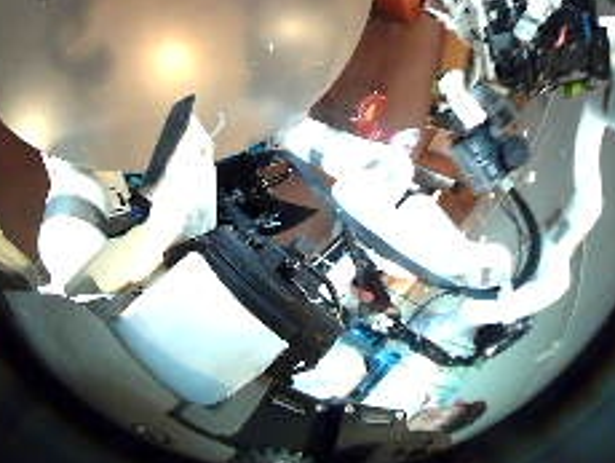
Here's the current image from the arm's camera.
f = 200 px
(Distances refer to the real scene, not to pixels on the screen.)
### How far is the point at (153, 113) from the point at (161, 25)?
11.6 cm

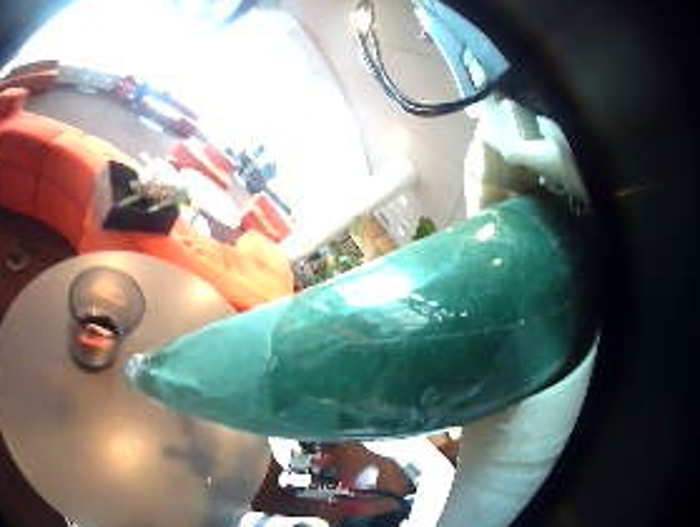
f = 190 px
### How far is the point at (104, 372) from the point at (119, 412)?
10.0 cm

